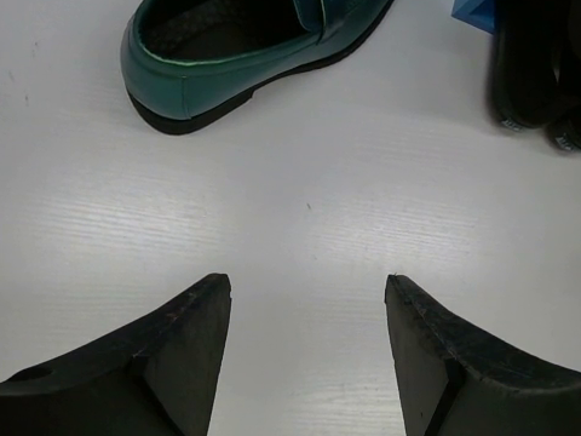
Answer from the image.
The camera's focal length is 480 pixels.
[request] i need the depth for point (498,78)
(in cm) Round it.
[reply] 41
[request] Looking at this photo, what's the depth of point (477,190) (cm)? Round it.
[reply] 43
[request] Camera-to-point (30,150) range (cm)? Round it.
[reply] 37
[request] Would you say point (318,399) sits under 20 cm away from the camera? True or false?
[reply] false
